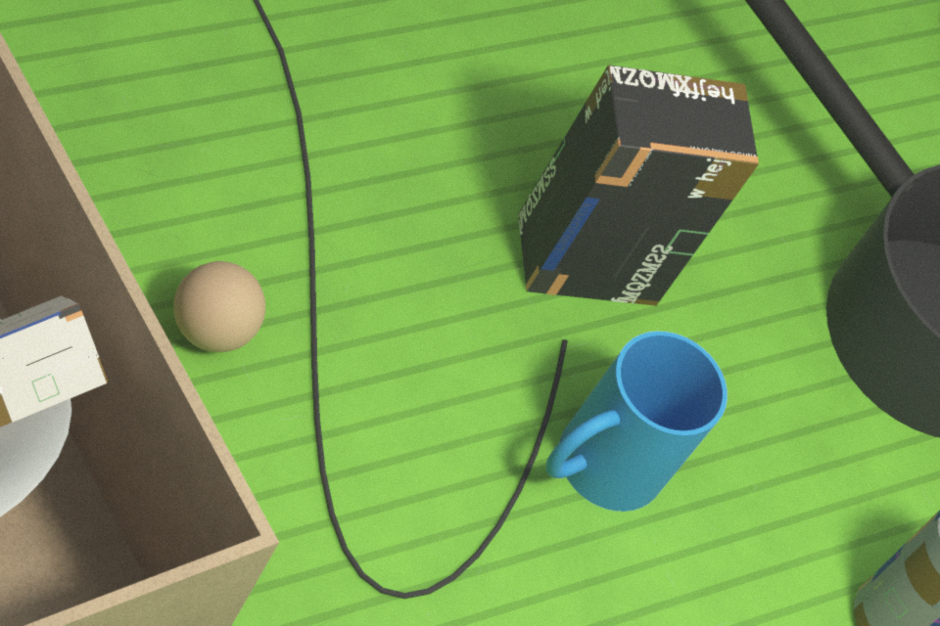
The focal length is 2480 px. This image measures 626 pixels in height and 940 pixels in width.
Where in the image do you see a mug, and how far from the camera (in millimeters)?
(630,444), 1523 millimeters

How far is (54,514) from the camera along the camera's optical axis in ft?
4.772

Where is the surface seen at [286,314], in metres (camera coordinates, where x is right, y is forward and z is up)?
(-0.117, 1.584, -0.001)

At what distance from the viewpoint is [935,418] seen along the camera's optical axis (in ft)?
5.519

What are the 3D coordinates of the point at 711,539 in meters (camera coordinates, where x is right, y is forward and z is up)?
(0.156, 1.597, -0.146)

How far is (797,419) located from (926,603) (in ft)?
0.619

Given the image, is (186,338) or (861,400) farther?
(861,400)

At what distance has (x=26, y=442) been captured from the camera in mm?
1347

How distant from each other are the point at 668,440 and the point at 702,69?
40.0 centimetres

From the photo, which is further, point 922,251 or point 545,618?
point 922,251

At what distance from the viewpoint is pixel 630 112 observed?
1533 mm

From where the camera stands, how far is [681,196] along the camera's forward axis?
61.80 inches

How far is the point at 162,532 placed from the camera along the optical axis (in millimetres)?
1411

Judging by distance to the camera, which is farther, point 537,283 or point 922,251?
point 922,251

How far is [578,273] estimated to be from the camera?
5.377 feet

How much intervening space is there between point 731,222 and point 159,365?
1.773 ft

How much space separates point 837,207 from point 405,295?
35.3 centimetres

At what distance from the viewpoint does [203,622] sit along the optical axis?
1.352 metres
